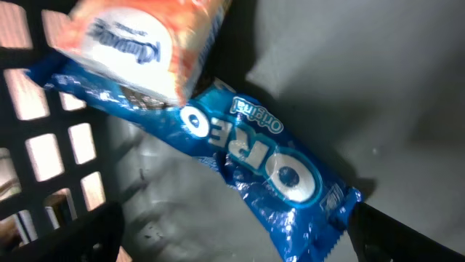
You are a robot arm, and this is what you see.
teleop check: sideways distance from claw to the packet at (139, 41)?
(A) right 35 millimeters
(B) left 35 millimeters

(B)

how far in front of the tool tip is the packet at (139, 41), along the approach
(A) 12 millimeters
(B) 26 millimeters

(B)

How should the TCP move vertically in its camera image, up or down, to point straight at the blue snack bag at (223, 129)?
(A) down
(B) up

(B)

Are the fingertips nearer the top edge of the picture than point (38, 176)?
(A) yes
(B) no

(B)

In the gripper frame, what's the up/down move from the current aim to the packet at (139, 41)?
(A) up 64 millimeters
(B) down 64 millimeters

(A)

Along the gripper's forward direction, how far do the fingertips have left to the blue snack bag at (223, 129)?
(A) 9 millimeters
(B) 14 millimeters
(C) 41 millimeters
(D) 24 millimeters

(C)

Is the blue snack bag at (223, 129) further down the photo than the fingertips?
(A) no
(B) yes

(A)

